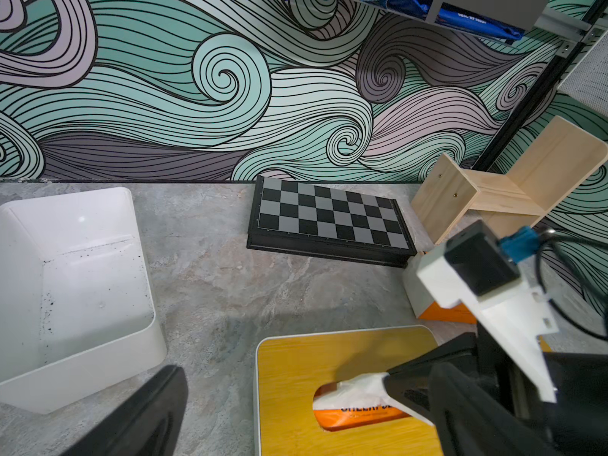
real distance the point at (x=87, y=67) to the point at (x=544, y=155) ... 86.6 centimeters
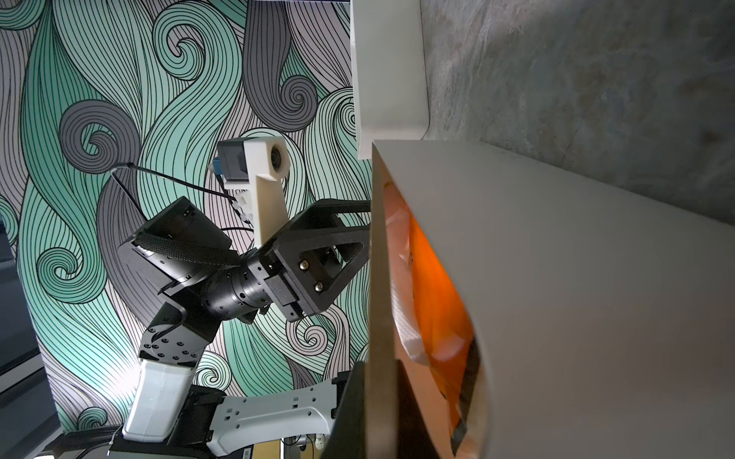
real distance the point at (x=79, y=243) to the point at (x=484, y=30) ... 96.7 centimeters
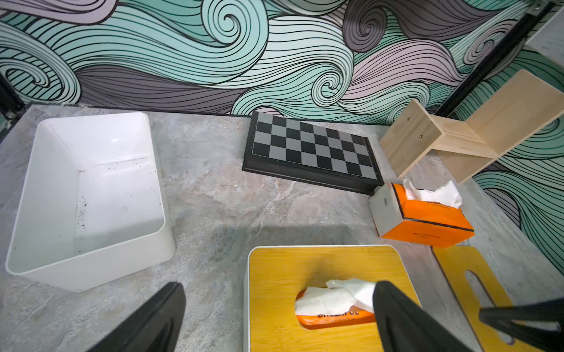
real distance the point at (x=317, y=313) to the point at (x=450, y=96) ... 83.4 centimeters
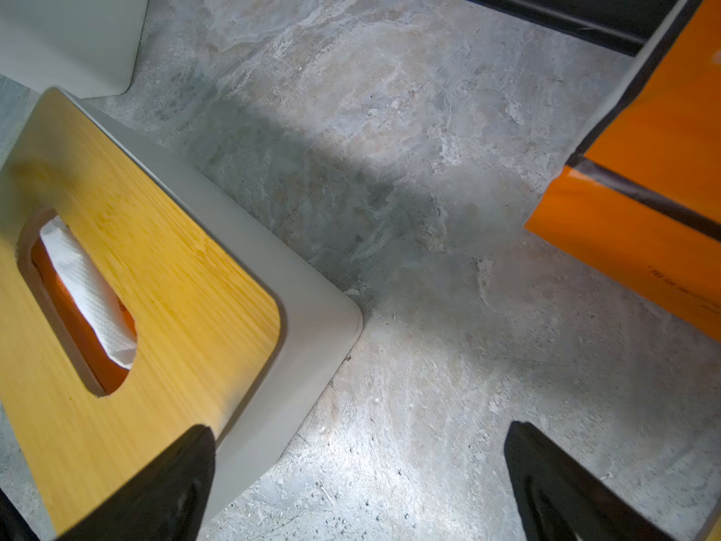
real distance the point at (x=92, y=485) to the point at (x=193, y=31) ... 30.8 centimeters
